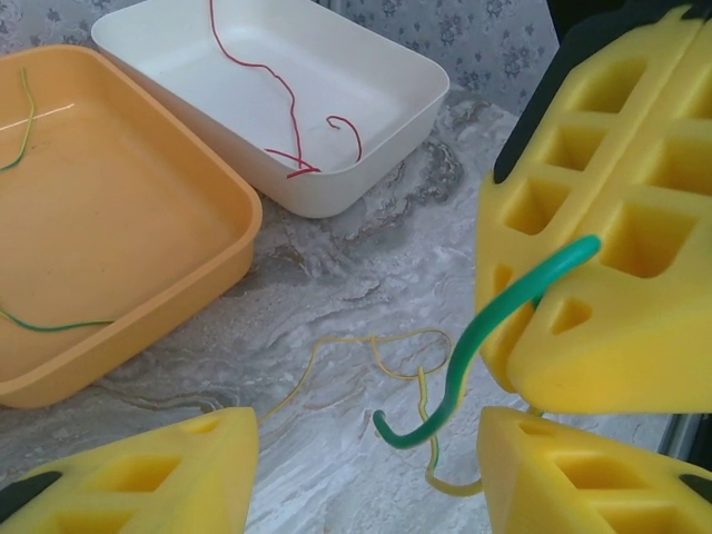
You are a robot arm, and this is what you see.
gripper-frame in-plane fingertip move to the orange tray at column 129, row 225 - left: 23 cm, down: 7 cm
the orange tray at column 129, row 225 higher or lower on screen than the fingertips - higher
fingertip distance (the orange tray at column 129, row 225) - 40 cm
